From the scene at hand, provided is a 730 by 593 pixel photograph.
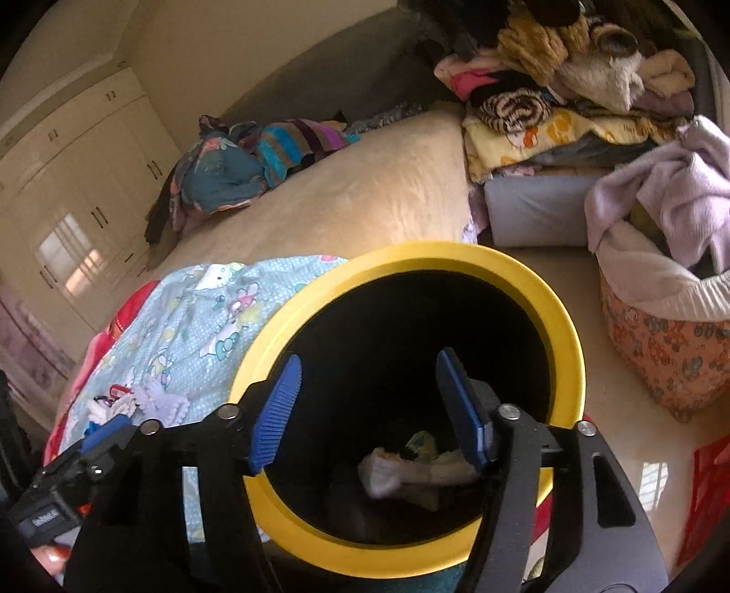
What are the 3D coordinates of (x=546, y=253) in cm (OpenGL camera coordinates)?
(58.6, 11.9, -76.6)

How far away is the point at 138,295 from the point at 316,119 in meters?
1.323

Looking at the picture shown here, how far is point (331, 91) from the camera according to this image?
1.253 metres

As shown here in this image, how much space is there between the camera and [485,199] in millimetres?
762

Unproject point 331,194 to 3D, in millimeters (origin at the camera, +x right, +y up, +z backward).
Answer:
(-77, 218, -607)

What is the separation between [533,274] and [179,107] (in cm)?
324.0

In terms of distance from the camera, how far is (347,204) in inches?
20.04

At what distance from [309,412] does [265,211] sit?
27.03 inches

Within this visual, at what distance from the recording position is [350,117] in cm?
131.6

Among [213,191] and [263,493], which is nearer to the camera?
[263,493]

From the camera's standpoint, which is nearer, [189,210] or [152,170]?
[189,210]

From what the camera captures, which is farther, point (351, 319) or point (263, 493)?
point (351, 319)

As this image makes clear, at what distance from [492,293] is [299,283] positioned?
9.26 inches

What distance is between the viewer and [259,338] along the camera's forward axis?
0.254 metres

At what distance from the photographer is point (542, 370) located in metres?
0.152

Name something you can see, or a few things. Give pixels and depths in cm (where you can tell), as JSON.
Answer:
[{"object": "orange patterned basket", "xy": [671, 356]}, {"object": "round bin", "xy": [568, 329], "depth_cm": 13.4}]

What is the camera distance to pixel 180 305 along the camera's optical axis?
0.449m

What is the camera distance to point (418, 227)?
1.656 ft
